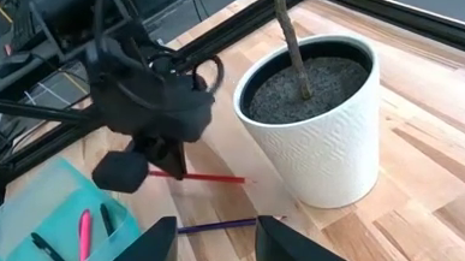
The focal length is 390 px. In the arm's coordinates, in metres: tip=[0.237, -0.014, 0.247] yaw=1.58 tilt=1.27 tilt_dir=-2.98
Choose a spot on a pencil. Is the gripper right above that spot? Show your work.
Pencil: at (213, 177)
Where the gripper would land: below the picture
Offset right in the picture ~ -0.095 m
Offset up in the picture ~ 0.326 m
Picture right, in the arm's axes = (cos(yaw), sin(yaw)) = (cos(1.58), sin(1.58)) = (-0.009, 1.000)
Picture up, in the arm's axes = (-sin(yaw), cos(yaw)) = (-1.000, -0.009)
Move = offset right * picture right + offset up * picture up = -0.095 * (-0.009, 1.000) + 0.326 * (-1.000, -0.009) = (-0.325, -0.098) m
Goal = tip + move = (0.237, -0.014) + (-0.325, -0.098) = (-0.088, -0.112) m
Distance to move = sqrt((-0.325)**2 + (-0.098)**2) = 0.339 m
Lined up (within 0.02 m)? 0.339 >= 0.02, so no
